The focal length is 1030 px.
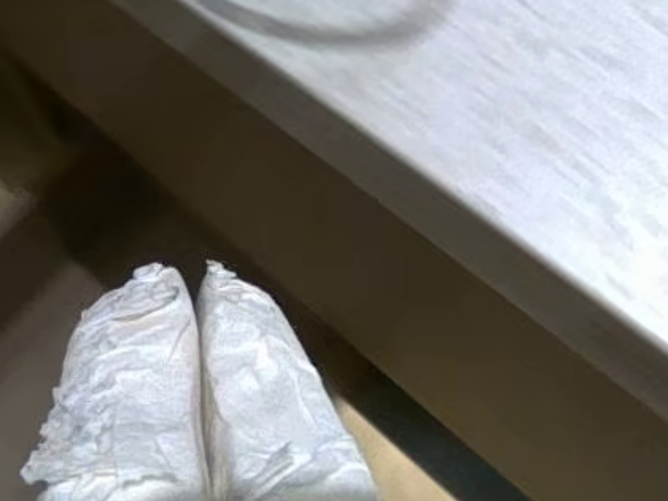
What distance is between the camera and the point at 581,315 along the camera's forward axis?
0.279m

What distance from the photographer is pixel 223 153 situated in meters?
0.500

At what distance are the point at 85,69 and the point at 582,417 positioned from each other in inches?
13.54

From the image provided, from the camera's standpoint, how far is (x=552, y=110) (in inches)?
11.29

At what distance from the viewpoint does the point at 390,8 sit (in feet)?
1.001

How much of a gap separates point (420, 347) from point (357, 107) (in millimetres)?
225

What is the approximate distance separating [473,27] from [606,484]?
0.219 metres

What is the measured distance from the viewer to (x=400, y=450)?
89.5 centimetres

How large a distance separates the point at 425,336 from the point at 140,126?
0.226 metres

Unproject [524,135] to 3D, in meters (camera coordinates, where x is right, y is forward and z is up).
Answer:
(0.046, 0.285, 0.028)

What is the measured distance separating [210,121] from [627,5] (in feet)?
0.694

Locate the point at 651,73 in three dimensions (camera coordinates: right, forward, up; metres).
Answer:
(0.076, 0.287, 0.043)

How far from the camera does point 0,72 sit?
836mm

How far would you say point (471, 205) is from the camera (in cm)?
28.0

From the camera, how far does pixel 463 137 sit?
11.31 inches

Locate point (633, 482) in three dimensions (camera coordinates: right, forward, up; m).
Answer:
(0.107, 0.405, -0.086)

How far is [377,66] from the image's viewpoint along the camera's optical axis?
299 mm
